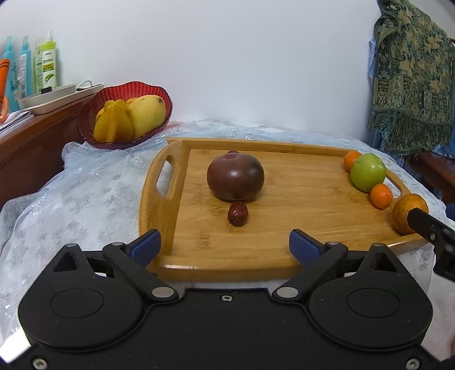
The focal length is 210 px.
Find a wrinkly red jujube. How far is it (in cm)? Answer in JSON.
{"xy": [237, 213], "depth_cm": 20.4}
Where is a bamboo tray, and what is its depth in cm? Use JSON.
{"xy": [289, 204], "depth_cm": 24.8}
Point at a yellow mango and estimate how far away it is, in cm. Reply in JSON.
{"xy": [146, 114], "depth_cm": 36.9}
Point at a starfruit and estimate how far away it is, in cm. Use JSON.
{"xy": [112, 124], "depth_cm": 33.2}
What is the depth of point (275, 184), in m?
0.284
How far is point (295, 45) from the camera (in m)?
0.546
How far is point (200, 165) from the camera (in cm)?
31.4
